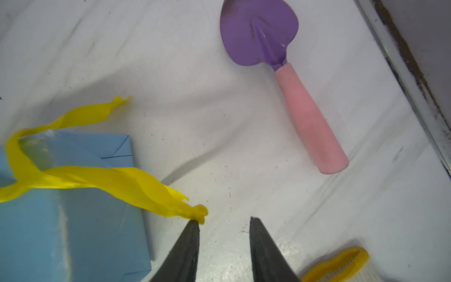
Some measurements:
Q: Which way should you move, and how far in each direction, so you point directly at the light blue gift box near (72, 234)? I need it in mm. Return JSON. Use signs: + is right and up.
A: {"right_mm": -102, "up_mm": -14}
